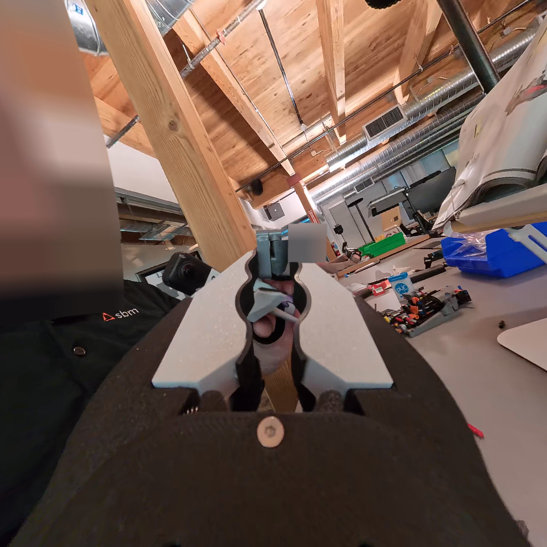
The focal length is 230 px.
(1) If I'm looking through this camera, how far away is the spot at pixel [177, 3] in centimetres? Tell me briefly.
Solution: It's about 129.6 cm away.
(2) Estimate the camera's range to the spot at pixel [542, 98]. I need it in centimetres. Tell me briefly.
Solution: Estimated at 19.6 cm.
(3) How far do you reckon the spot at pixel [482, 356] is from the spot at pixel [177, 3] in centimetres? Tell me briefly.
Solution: Around 207.8 cm.
